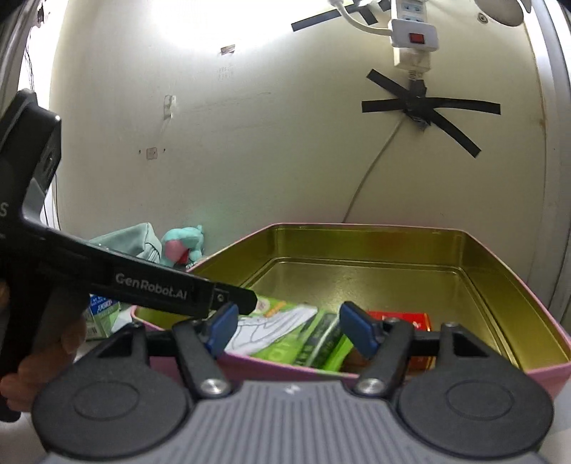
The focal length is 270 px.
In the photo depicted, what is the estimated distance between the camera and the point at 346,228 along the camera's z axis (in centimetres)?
39.6

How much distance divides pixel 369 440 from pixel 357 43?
457 mm

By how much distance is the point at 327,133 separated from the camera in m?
0.380

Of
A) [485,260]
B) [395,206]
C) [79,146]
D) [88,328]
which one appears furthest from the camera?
[79,146]

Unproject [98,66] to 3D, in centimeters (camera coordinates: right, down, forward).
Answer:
(-52.0, -48.3, 44.3)

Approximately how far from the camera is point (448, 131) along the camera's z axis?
12.82 inches

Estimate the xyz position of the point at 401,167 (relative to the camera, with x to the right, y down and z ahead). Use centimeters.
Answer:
(16.5, -11.8, 36.7)

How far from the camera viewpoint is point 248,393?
54mm

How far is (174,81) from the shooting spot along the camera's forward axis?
41.3 centimetres

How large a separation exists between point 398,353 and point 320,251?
0.349m

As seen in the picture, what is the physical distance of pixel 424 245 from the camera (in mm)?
362

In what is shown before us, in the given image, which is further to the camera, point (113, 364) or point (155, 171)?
point (155, 171)

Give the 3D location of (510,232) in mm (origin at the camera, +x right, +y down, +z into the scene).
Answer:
(369, -23, 339)

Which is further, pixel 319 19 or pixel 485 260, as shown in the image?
pixel 319 19

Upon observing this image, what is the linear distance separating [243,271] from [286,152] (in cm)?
20.1

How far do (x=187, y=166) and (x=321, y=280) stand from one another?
324 mm

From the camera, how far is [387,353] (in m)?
0.072

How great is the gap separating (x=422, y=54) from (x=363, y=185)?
0.227 meters

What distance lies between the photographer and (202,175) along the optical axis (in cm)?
46.0

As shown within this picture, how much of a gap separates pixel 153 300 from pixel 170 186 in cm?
45.3

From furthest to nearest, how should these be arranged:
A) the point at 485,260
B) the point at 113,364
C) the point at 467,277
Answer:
the point at 467,277, the point at 485,260, the point at 113,364

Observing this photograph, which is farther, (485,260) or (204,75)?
(204,75)

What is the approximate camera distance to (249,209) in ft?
1.495
